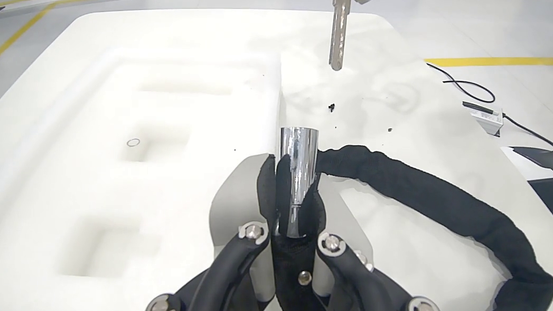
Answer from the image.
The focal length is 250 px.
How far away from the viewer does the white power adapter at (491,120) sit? 1164 mm
